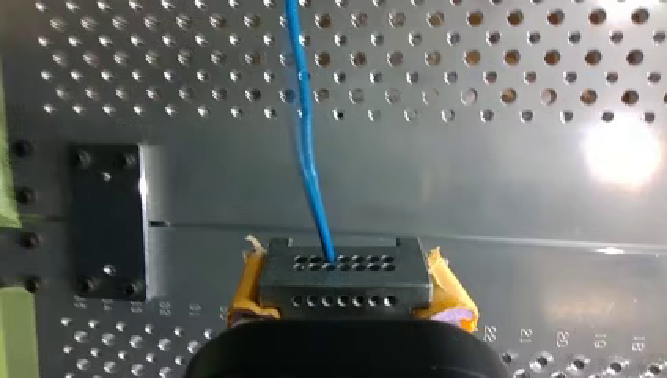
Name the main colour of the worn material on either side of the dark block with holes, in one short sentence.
The worn material is orange.

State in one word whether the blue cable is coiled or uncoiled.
Uncoiled

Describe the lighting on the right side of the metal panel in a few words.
Bright glare reflecting off the metal

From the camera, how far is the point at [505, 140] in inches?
10.1

